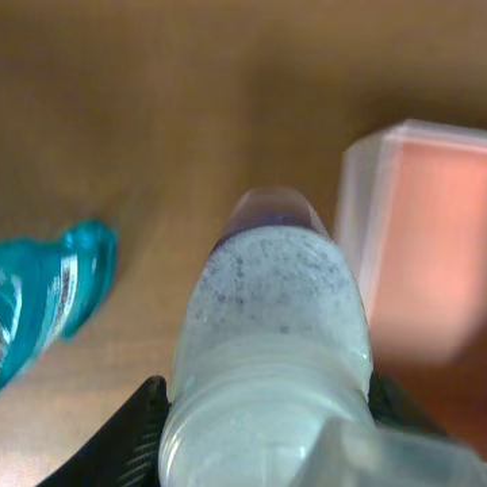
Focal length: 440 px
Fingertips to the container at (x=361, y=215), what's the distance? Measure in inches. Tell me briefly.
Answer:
The container at (x=361, y=215) lies roughly 7.8 inches from the fingertips.
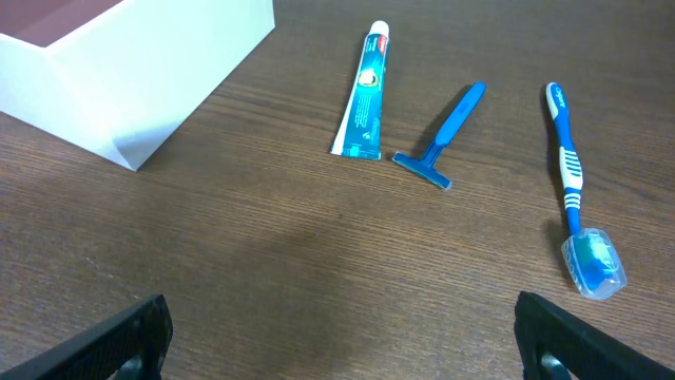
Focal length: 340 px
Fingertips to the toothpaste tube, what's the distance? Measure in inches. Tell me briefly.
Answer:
The toothpaste tube lies roughly 7.8 inches from the fingertips.
